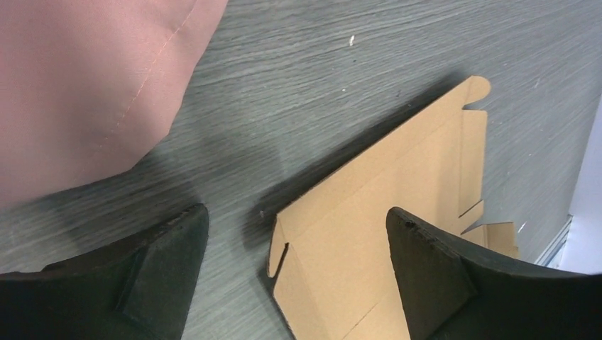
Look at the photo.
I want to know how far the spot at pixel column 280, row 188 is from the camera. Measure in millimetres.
176

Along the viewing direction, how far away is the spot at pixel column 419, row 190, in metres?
0.264

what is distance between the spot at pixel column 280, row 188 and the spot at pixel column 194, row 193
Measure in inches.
1.9

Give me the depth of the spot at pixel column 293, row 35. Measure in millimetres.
154

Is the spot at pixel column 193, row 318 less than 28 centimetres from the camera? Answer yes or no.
Yes.

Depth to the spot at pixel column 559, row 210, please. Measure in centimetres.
62.4

